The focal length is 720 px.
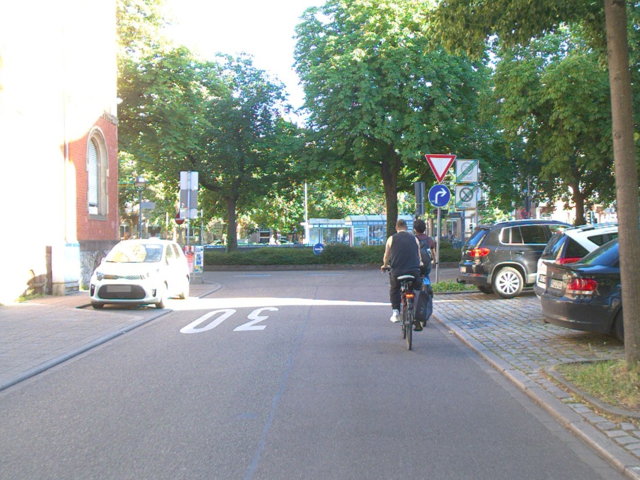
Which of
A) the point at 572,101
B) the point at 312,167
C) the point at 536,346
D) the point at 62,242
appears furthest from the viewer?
the point at 312,167

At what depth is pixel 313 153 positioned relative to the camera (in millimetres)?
35237

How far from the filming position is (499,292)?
15959 mm

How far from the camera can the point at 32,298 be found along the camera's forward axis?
17962mm

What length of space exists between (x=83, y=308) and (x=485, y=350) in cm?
1011

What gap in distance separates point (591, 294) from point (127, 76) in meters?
22.8

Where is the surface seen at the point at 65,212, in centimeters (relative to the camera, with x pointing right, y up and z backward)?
(-718, 75, -2080)

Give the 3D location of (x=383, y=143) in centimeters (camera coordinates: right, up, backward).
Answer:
(315, 460, -3591)

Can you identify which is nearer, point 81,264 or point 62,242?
point 62,242

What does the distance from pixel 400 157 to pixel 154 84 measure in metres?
14.0

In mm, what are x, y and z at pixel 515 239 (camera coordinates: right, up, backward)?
(4387, 16, -16088)

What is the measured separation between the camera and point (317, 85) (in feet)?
129

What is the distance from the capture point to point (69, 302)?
1703cm

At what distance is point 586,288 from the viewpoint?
9.00 meters

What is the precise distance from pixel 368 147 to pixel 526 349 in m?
28.6

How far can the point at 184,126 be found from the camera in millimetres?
30579

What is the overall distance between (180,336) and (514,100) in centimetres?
1950

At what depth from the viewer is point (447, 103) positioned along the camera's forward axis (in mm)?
32909

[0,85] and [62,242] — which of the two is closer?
[0,85]

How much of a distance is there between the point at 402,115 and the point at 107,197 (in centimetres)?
1459

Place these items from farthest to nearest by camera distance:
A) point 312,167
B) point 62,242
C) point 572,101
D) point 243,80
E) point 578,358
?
1. point 243,80
2. point 312,167
3. point 572,101
4. point 62,242
5. point 578,358

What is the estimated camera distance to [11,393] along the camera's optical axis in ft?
25.7

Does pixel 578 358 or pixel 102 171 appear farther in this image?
pixel 102 171
